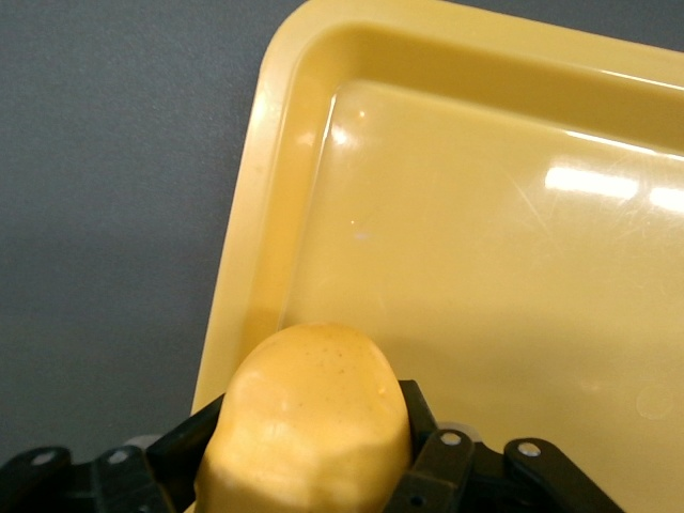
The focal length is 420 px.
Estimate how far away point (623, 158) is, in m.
0.18
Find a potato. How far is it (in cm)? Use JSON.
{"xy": [312, 438], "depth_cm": 10.7}
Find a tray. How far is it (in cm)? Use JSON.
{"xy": [460, 191], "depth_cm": 18.1}
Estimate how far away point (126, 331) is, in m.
0.20
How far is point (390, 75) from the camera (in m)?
0.17
